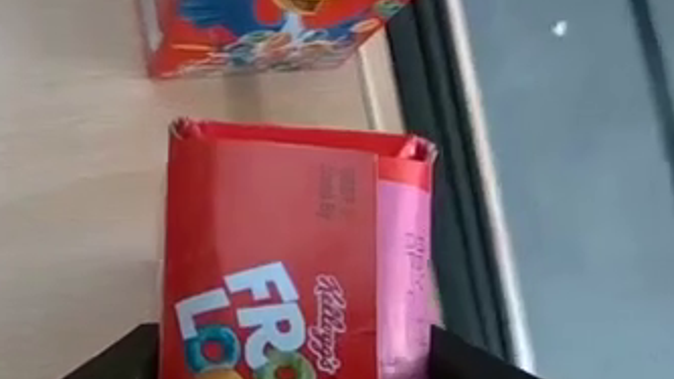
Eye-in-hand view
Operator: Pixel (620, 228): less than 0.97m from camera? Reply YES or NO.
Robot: NO
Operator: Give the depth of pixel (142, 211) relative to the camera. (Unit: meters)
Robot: 0.20m
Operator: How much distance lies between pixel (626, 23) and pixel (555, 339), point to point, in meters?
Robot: 0.84m
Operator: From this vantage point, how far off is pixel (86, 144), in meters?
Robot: 0.20m
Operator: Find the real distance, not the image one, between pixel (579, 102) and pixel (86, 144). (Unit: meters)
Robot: 1.60m
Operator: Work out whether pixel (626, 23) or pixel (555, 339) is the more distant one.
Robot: pixel (626, 23)
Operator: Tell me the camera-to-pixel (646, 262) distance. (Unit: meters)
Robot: 1.63m
